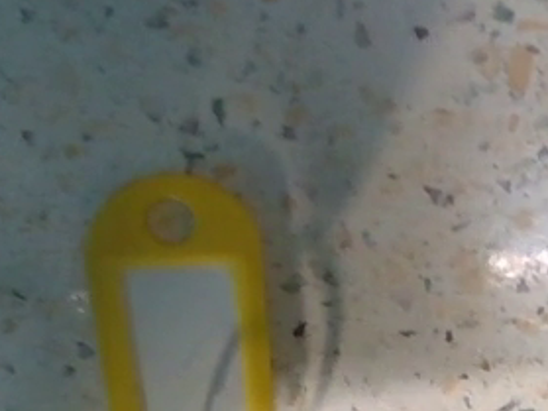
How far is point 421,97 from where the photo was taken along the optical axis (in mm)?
92

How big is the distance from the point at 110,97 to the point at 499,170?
49 mm

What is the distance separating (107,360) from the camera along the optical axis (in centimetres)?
10.4

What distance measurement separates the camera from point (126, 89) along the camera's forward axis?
9.1 cm

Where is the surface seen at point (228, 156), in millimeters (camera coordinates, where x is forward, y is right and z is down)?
(94, -5, -6)

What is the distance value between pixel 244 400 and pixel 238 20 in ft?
0.168

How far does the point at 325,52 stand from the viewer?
9.0 cm

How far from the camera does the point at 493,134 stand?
0.307 feet

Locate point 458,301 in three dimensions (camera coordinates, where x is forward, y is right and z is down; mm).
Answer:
(102, 25, 13)

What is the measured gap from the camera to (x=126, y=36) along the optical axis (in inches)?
3.50

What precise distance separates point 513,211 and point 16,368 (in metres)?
0.069

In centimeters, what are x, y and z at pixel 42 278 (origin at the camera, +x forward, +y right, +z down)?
(10.0, -2.9, 0.9)

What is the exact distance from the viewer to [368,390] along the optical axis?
0.351 ft

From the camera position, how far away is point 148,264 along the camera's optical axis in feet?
0.323

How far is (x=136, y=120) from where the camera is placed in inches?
3.64

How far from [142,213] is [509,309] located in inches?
1.99

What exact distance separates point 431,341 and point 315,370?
0.054 ft
